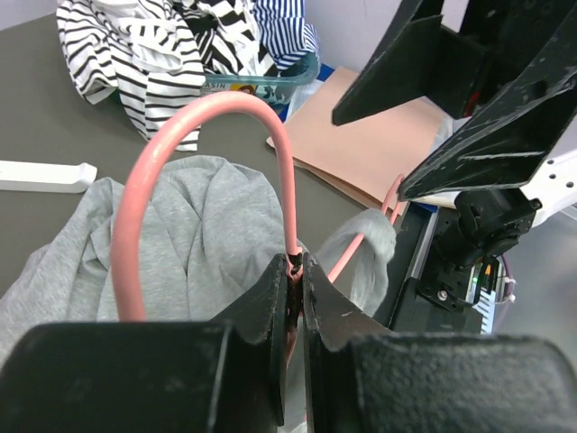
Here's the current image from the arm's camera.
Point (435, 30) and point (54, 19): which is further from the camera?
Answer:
Point (54, 19).
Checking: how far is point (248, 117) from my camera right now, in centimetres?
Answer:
About 59.3 centimetres.
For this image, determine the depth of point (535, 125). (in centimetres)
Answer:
About 18.5 centimetres.
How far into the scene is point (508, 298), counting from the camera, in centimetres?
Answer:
About 51.3 centimetres.
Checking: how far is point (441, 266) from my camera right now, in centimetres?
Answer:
About 50.9 centimetres.
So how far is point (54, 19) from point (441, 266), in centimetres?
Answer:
About 76.2 centimetres.
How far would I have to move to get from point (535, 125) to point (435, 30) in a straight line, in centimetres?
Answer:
About 8.9 centimetres.
